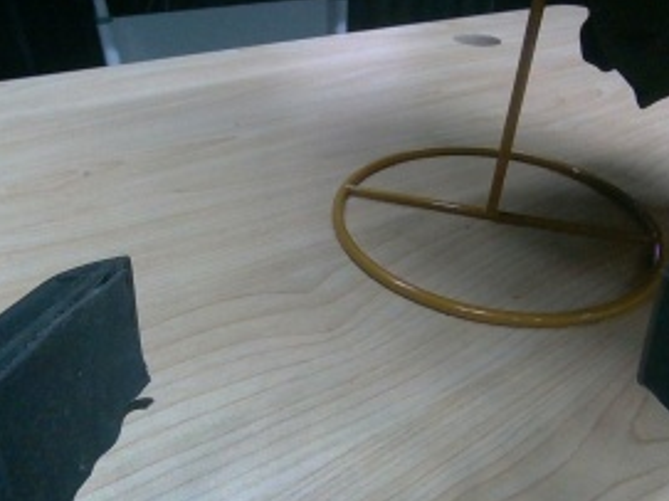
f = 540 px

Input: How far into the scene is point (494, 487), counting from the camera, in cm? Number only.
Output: 15.1
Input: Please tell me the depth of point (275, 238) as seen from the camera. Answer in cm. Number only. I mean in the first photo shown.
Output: 25.6
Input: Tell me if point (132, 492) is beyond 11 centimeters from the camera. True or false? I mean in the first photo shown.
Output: true
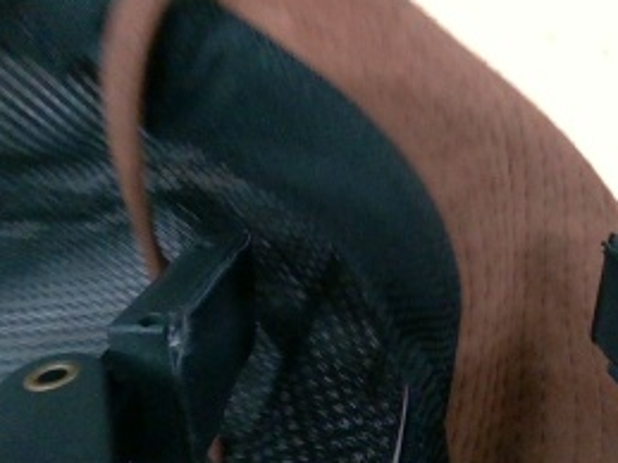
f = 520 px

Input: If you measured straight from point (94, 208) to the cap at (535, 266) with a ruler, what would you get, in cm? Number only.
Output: 12.4
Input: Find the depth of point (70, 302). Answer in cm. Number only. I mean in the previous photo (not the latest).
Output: 7.6
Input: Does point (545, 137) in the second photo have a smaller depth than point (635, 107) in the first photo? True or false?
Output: true
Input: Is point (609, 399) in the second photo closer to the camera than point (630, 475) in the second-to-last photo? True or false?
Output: true
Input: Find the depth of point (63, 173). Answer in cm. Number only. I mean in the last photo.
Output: 15.5
